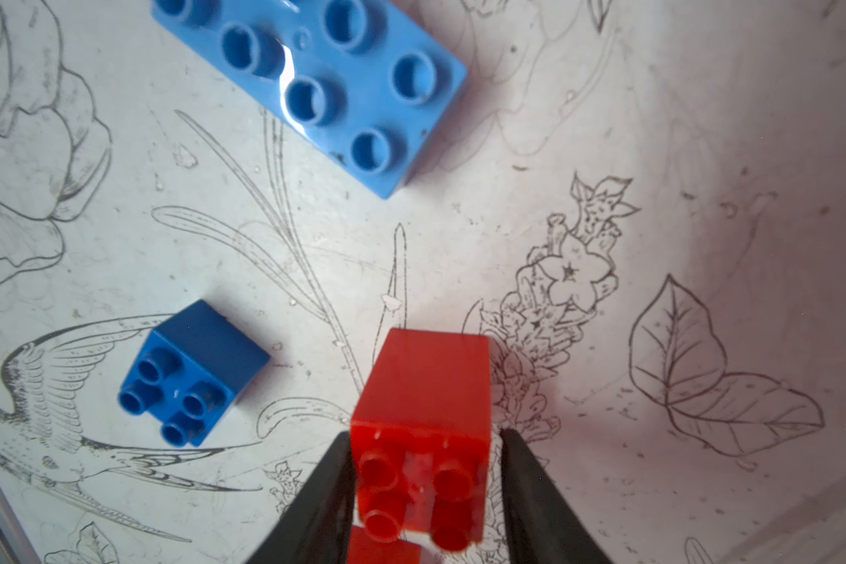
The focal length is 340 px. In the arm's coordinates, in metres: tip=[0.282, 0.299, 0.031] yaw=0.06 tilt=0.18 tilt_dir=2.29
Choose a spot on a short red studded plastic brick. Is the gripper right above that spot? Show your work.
Short red studded plastic brick: pixel (422, 423)
Spot straight below the gripper: (428, 452)
Gap right in the image ~ -0.001 m
Gap up in the image ~ 0.020 m
Image right, in the arm's axes = (cos(yaw), sin(yaw)) = (cos(0.06), sin(0.06)) = (0.998, 0.060)
Image up, in the arm's axes = (-sin(yaw), cos(yaw)) = (-0.060, 0.998)
Move = gap right * image right + gap up * image up = -0.001 * (0.998, 0.060) + 0.020 * (-0.060, 0.998) = (-0.002, 0.020) m
Goal = tip + move = (0.282, 0.299) + (-0.002, 0.020) = (0.280, 0.319) m
Distance to move = sqrt((-0.002)**2 + 0.020**2) = 0.02010 m
Lined up (within 0.02 m)? 0.02010 >= 0.02, so no
